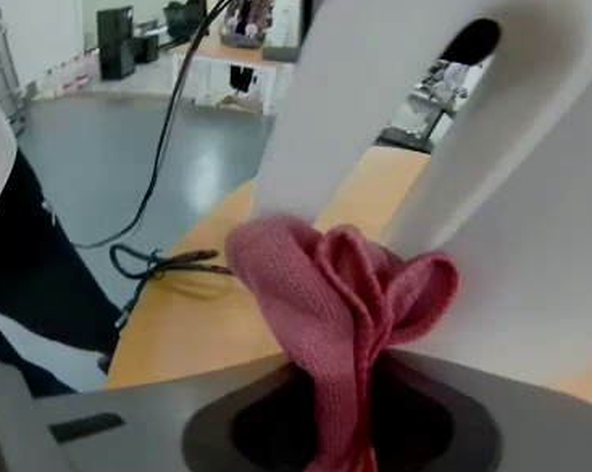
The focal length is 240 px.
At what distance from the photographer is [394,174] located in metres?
0.396

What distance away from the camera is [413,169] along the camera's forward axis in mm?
415

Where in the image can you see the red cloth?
(344, 287)

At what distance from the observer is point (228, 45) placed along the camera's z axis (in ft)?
7.125

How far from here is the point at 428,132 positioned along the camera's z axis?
2389mm

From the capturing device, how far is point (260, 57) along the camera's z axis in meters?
2.039

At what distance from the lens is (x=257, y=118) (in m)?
2.103

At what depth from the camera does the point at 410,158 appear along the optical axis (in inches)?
17.46

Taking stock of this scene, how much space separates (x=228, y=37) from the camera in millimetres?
2162
